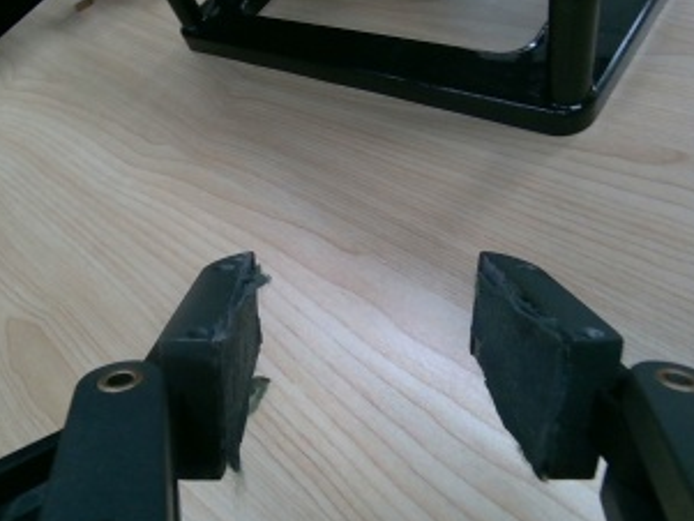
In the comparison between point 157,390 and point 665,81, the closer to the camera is point 157,390.
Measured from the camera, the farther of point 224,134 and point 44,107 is point 44,107.
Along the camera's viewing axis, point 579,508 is 14.5 centimetres out.
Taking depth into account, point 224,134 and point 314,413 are 17.2 centimetres apart.
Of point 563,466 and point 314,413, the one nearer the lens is point 563,466.
